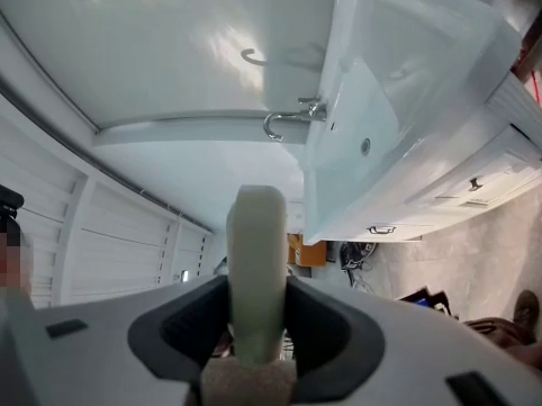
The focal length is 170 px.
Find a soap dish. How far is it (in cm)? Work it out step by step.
Position in the image: (258, 245)
Edges: (227, 274), (287, 274)
Apparent size = 287 - 227 = 60 px
True size ≈ 3.5 cm
Depth = focal length × true size / apparent size = 170 × 3.5 / 60 = 9.9 cm
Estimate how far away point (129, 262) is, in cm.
200.7
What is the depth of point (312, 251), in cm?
231.9
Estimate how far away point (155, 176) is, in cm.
160.9
